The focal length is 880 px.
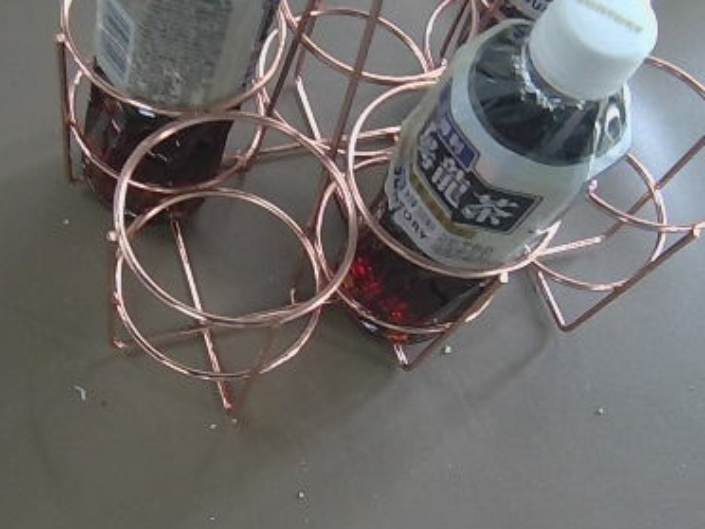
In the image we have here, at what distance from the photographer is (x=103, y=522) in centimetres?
36.0

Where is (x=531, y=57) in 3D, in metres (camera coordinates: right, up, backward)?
(0.053, 0.061, -0.270)

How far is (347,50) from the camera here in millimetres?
504

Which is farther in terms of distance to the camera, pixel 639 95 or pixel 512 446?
pixel 639 95

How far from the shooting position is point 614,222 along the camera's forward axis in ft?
1.62

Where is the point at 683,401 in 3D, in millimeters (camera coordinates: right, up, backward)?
(167, -70, -460)

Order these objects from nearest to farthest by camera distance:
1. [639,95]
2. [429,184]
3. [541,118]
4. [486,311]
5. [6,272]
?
[541,118] → [429,184] → [6,272] → [486,311] → [639,95]

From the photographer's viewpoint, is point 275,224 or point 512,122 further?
point 275,224

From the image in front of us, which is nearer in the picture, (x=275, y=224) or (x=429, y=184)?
(x=429, y=184)

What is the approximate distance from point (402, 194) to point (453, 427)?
14.2 centimetres

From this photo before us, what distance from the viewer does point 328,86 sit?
49.0 centimetres

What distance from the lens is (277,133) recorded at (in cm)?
46.7

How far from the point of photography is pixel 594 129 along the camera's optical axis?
274mm

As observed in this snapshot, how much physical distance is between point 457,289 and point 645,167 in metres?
0.21

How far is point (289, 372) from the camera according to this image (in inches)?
16.18

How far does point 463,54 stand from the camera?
0.28m

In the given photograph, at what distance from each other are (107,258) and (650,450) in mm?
281

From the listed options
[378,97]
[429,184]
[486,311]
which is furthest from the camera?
[378,97]

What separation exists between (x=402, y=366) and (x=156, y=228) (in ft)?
0.45

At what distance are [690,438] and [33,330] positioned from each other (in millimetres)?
324

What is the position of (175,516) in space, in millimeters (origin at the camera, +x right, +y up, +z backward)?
(-76, -108, -369)

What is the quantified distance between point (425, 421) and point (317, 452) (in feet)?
0.18

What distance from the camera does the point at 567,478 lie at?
0.42m
